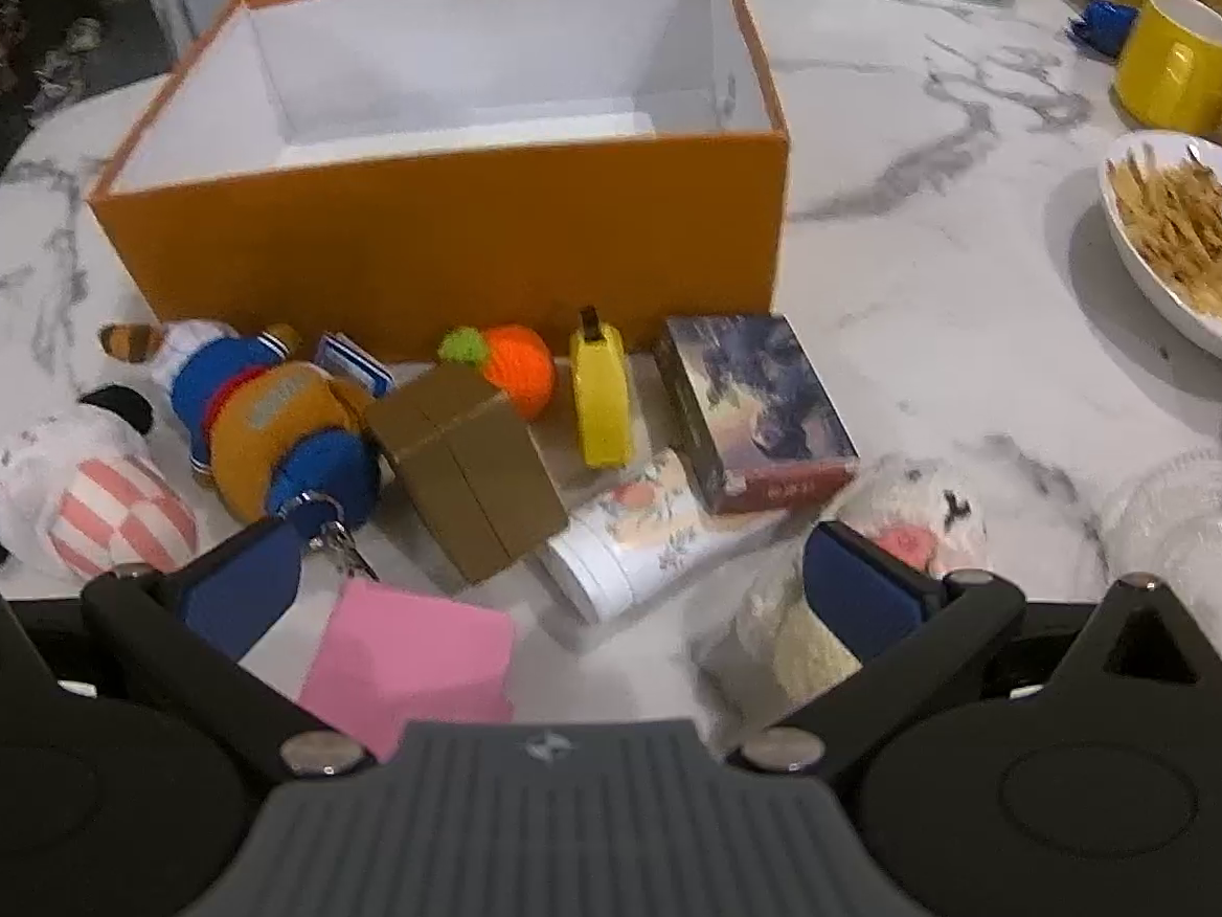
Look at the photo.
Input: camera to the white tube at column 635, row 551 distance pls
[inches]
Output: 9.9 in
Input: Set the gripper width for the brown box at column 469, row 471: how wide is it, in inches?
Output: 1.7 in
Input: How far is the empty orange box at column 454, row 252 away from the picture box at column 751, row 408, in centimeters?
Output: 12.3 cm
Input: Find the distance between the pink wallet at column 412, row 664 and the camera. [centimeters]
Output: 22.7 cm
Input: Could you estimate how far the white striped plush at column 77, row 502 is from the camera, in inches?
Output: 9.1 in
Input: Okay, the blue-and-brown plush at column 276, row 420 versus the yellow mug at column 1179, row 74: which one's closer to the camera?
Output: The blue-and-brown plush
